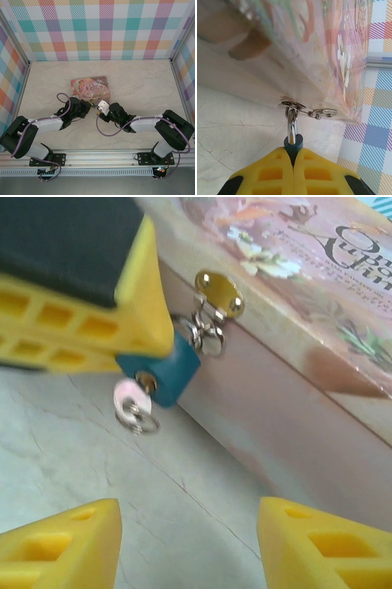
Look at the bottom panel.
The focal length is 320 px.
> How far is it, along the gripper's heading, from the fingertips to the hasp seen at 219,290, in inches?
About 2.3 in.
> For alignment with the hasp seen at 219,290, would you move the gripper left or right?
Right.
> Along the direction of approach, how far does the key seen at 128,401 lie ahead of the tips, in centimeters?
About 1.9 cm.
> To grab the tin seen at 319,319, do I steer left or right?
Right.
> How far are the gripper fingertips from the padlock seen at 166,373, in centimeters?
About 4.4 cm.
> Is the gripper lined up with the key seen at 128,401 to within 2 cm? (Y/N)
N.
